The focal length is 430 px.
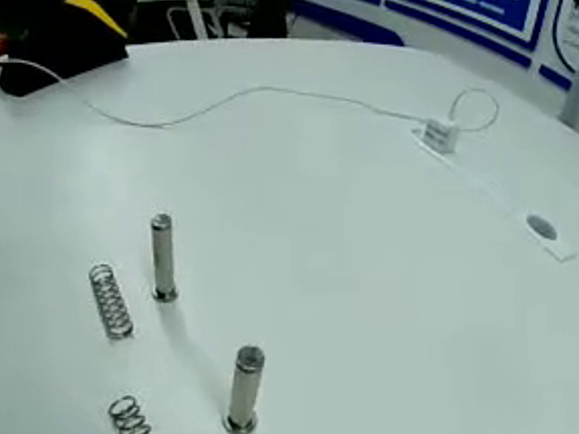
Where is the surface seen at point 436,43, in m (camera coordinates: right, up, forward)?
(0.940, 1.096, 2.416)

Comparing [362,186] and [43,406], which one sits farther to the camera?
[362,186]

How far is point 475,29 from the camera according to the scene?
2136mm

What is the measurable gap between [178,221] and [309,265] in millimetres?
106

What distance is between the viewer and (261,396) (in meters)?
0.21

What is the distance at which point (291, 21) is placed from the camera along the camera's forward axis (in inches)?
145.79

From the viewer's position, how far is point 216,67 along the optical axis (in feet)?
2.15

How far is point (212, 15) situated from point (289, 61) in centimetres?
185.0

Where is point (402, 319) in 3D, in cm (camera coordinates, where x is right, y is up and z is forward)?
(7.6, -6.7, 27.0)

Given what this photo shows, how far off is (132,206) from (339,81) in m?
0.46

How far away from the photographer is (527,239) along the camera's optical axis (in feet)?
1.26

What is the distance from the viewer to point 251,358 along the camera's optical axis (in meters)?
0.16

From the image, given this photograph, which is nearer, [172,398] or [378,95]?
[172,398]

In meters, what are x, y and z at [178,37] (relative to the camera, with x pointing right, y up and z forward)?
(-0.622, 1.071, 2.293)

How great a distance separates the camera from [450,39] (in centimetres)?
231.4

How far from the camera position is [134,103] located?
0.50 m

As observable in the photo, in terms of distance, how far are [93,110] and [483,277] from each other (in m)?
0.46

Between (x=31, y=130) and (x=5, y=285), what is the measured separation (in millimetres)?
257

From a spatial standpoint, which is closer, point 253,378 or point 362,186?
point 253,378

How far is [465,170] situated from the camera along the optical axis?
0.48 m

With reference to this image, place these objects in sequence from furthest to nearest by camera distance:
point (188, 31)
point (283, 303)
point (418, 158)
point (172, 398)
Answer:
point (188, 31)
point (418, 158)
point (283, 303)
point (172, 398)

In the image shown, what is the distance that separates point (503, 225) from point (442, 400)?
23.8 cm

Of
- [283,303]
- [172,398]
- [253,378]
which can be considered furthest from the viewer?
[283,303]
